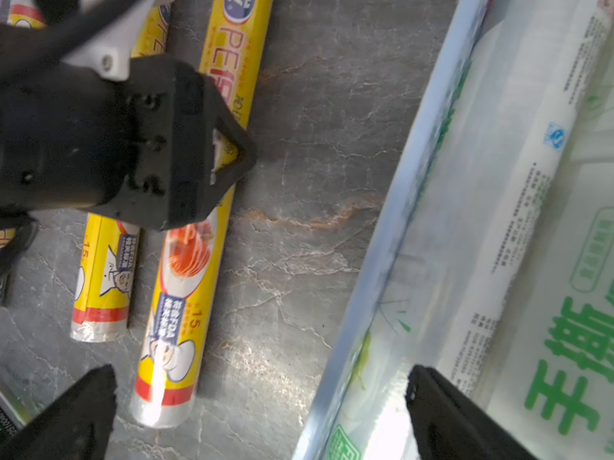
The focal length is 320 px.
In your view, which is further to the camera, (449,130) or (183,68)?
(449,130)

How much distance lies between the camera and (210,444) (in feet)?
0.725

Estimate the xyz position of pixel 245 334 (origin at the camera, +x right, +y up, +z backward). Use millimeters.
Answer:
(-44, -66, -219)

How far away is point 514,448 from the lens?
7.3 centimetres

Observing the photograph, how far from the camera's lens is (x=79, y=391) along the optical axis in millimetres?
75

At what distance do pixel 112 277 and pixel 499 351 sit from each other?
23.5 centimetres

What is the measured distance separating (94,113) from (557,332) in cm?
19.1

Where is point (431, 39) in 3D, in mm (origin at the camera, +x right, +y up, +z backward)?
(74, 108, -201)

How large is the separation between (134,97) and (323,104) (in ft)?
0.427

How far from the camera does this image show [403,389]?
0.499ft

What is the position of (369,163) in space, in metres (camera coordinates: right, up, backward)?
(0.037, 0.039, -0.205)

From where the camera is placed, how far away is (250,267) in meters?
0.221

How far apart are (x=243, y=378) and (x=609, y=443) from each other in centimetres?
17.2

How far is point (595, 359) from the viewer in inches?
5.31

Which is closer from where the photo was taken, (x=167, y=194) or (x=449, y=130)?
(x=167, y=194)

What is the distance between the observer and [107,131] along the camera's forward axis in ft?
0.362

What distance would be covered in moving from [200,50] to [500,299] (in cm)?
25.2

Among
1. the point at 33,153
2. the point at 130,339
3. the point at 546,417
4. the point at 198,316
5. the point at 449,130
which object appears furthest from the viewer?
the point at 130,339

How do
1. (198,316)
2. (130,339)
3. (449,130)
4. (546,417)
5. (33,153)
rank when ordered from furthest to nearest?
(130,339), (198,316), (449,130), (546,417), (33,153)

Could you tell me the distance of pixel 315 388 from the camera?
0.673 ft

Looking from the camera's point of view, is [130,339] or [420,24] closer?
[420,24]

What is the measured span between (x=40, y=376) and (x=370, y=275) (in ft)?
1.076

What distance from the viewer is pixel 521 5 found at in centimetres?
15.2
